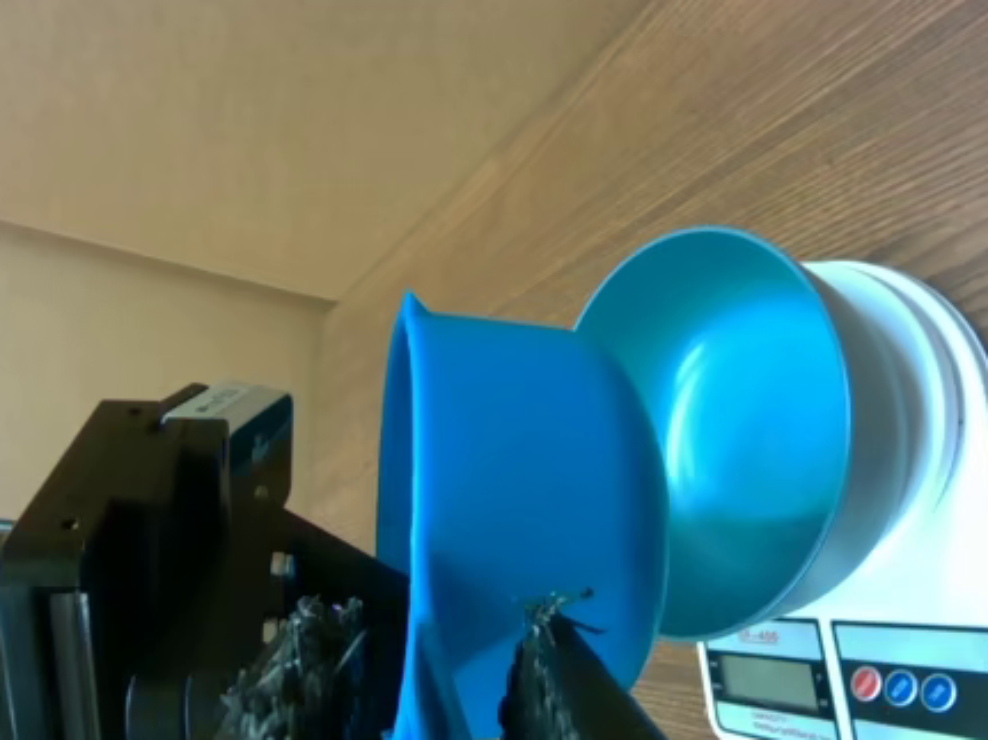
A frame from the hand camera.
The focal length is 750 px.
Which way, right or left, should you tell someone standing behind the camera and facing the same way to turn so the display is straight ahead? Right
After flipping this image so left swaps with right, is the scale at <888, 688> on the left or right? Left
